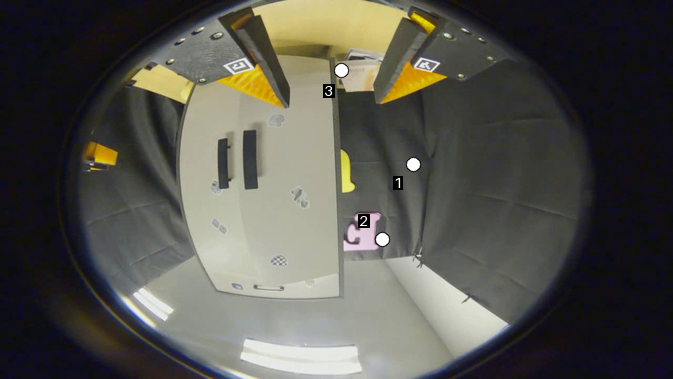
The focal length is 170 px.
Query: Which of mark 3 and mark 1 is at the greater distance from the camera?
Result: mark 1
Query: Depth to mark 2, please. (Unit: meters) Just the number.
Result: 1.148
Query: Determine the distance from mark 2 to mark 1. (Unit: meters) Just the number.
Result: 0.640
